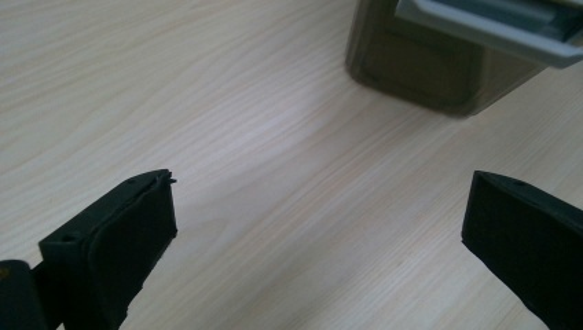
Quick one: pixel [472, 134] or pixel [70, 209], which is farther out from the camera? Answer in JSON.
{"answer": "pixel [472, 134]"}

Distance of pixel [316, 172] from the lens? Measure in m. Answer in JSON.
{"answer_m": 0.225}

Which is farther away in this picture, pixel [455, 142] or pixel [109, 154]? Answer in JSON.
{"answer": "pixel [455, 142]"}

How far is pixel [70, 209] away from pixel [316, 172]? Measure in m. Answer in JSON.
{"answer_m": 0.169}

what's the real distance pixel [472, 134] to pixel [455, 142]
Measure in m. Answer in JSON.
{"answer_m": 0.020}

